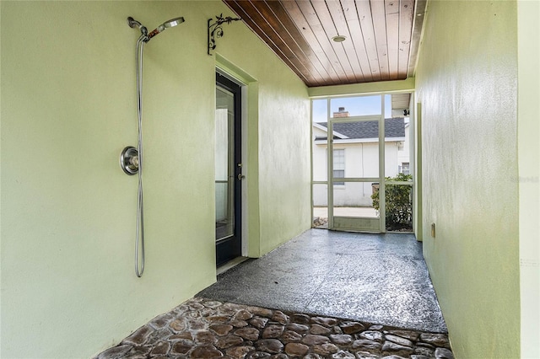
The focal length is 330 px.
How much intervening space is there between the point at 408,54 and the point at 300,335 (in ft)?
13.7

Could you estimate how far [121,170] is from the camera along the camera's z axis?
80.4 inches

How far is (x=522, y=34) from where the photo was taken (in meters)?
0.86

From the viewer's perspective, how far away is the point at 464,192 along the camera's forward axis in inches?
60.5

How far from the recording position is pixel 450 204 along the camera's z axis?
1.93m

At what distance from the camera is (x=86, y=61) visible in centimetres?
181

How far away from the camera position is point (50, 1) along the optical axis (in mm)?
1627

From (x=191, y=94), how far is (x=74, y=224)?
1.42 meters

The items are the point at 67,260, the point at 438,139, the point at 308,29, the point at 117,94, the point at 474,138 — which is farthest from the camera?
the point at 308,29

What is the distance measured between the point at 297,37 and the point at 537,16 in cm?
354

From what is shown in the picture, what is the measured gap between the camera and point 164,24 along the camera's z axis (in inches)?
79.7

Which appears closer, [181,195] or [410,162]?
[181,195]

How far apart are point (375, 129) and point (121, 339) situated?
17.2 ft

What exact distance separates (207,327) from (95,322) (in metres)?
0.67

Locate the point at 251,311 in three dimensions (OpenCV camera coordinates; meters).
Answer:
(-0.14, 0.96, 2.42)

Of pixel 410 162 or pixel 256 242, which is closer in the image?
pixel 256 242

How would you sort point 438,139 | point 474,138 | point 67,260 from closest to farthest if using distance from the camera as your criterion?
point 474,138
point 67,260
point 438,139

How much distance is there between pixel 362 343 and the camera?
76.9 inches

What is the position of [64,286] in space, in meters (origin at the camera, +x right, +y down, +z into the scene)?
(-1.04, 0.55, 1.68)

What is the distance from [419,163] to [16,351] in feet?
16.8

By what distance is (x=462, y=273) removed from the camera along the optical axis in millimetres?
1586

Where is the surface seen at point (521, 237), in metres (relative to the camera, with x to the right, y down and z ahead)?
(0.65, 0.15, 0.86)

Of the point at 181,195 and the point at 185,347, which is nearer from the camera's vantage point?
the point at 185,347
